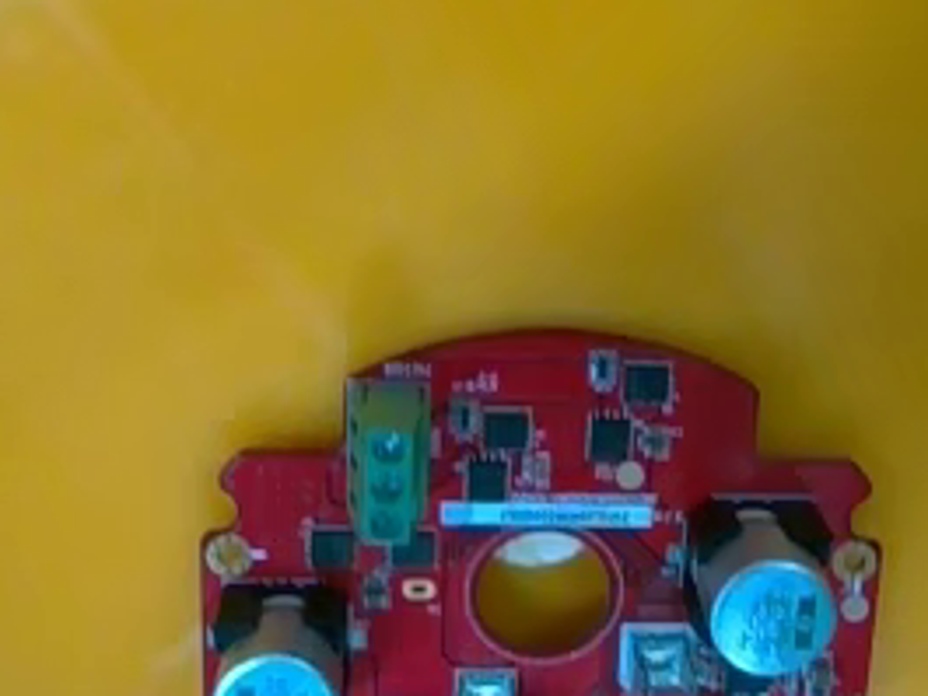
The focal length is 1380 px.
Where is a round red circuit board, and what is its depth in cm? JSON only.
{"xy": [541, 624], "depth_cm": 18.9}
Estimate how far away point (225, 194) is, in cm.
17.0
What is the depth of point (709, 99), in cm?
16.7
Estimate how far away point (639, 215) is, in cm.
17.3
